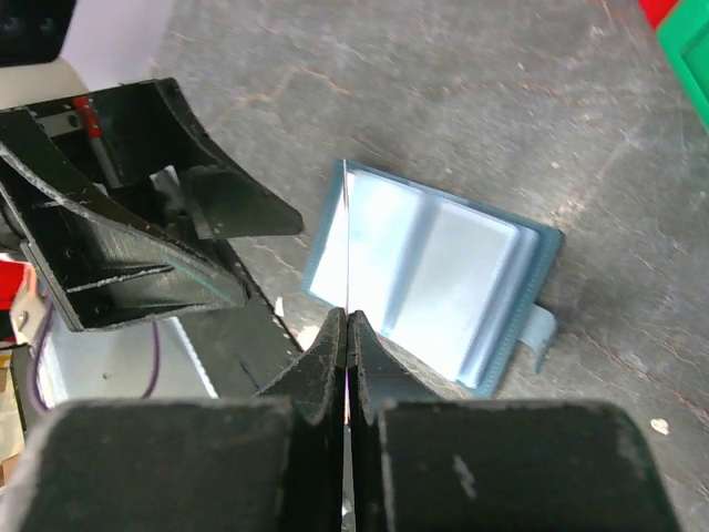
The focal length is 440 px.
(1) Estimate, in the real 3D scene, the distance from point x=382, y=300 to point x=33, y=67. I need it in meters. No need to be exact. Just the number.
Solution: 0.23
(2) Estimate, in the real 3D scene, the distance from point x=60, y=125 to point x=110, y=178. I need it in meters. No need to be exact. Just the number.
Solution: 0.03
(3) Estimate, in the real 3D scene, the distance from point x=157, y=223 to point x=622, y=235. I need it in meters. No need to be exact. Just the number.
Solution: 0.26
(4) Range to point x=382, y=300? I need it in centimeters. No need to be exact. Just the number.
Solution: 29
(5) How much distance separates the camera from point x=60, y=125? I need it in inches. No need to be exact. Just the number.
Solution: 8
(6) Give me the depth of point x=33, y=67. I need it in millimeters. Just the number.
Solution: 209
